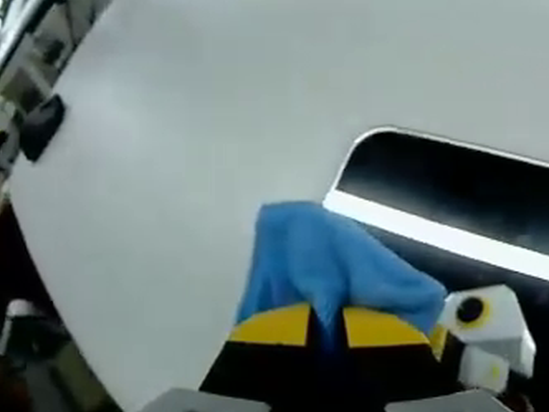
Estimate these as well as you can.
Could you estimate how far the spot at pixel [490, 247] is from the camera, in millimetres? around 111mm
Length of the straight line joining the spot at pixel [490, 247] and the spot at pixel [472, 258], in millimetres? around 8mm
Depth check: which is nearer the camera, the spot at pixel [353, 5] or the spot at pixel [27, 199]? the spot at pixel [353, 5]
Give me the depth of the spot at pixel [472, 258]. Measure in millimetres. around 114mm
